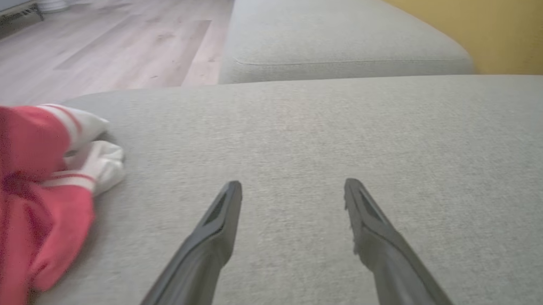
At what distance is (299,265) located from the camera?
0.468 ft

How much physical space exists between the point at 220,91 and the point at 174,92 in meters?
0.06

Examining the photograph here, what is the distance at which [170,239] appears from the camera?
0.531 feet

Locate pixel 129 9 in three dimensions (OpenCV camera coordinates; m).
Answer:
(-1.325, -1.336, 2.553)

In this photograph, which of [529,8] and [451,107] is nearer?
[451,107]

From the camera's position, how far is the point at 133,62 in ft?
4.79

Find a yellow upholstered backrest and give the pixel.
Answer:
(483,9)

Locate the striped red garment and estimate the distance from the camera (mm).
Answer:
(9,196), 145 mm

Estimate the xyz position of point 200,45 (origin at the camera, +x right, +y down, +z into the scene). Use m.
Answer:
(-0.424, -0.647, 1.637)

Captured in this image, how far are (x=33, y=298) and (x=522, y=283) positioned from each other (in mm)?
267

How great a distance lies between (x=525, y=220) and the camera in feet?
0.50

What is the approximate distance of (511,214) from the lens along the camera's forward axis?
15.5cm

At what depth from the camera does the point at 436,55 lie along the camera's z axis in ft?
1.71

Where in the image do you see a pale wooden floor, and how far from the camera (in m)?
(84, 52), 1.609 m

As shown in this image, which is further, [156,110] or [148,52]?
[148,52]

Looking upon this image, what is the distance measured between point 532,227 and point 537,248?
0.02 metres

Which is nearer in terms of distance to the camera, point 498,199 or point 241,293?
point 241,293

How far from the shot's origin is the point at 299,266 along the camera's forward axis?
14.2cm

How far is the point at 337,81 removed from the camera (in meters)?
0.35

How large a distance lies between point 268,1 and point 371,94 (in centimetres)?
64.8
